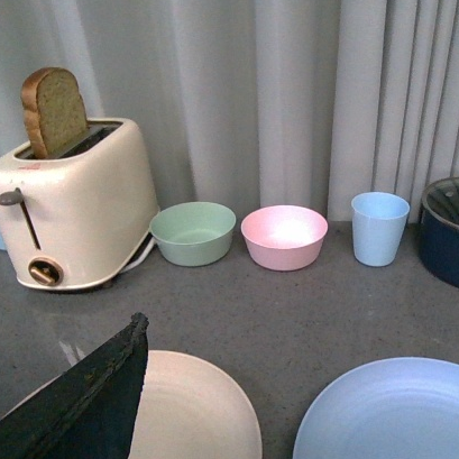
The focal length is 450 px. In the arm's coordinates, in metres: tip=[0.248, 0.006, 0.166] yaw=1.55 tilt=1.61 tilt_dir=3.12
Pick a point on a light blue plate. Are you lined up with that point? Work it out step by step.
Light blue plate: at (405, 427)
Where the gripper would land if lowered straight down: below the image
Gap right in the image ≈ 0.082 m
Gap up in the image ≈ 0.187 m
Image right, in the arm's axes = (cos(yaw), sin(yaw)) = (cos(1.55), sin(1.55)) = (0.021, 1.000)
Image up, in the arm's axes = (-sin(yaw), cos(yaw)) = (-1.000, 0.021)
Move = gap right × image right + gap up × image up = 0.082 × (0.021, 1.000) + 0.187 × (-1.000, 0.021) = (-0.185, 0.086) m
New position = tip + move = (0.248, 0.006) + (-0.185, 0.086) = (0.063, 0.092) m
Length of the move = √((-0.185)² + 0.086²) = 0.204 m
Lined up (within 0.02 m)? 0.204 ≥ 0.02, so no
